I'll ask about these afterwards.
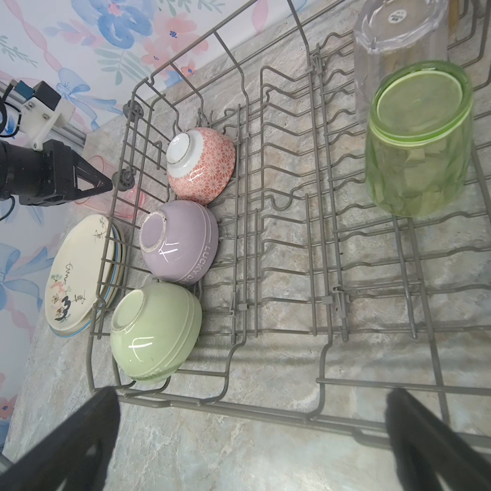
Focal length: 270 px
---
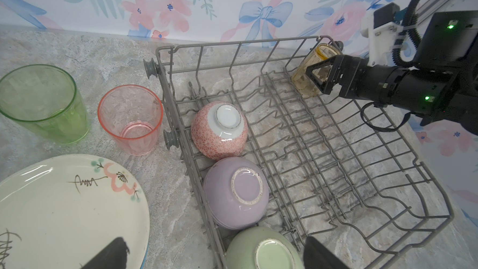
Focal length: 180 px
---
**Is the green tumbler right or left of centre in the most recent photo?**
left

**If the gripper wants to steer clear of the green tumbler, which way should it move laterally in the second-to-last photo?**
left

